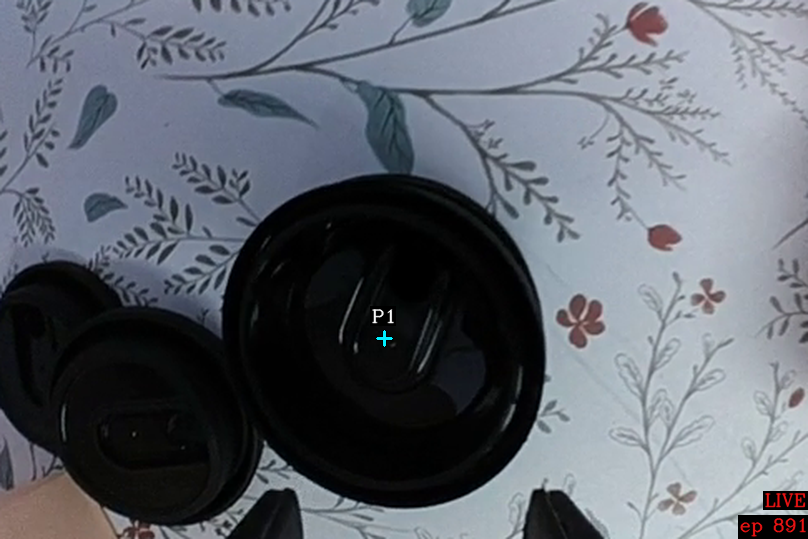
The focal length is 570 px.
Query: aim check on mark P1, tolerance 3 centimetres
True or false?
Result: true
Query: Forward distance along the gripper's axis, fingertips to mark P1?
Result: 6.7 centimetres
